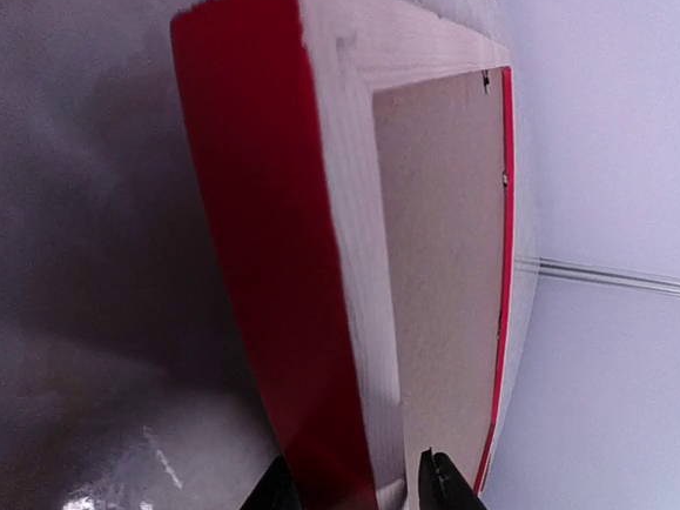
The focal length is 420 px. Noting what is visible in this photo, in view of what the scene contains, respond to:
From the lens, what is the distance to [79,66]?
67mm

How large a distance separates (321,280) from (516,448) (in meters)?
0.888

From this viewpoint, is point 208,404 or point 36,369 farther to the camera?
point 208,404

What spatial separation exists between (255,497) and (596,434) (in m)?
0.887

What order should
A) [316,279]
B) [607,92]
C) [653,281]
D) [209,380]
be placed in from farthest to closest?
[653,281]
[607,92]
[209,380]
[316,279]

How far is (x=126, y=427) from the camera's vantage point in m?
0.086

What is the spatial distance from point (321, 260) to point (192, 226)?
53 millimetres

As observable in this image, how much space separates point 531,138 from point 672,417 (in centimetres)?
65.7

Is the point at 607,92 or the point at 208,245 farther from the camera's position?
the point at 607,92

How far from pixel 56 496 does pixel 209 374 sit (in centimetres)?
5.4

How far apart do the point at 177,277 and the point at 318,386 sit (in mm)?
49

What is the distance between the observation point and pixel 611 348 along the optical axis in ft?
2.473

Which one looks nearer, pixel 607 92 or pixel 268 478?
pixel 268 478

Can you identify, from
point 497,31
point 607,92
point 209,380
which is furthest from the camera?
point 607,92

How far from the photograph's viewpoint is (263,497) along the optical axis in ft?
0.232

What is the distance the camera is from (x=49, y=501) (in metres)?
0.067

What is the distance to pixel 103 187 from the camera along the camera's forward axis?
77 mm

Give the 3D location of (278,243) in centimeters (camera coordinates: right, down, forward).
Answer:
(-0.9, -0.2, 6.0)

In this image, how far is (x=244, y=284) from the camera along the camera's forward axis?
65 mm

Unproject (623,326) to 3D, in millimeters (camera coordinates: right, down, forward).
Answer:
(625, 154, 761)

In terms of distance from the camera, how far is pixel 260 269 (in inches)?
2.48

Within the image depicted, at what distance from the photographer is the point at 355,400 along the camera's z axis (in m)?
0.067

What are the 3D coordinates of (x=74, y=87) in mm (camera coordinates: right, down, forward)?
(-54, -34, 67)
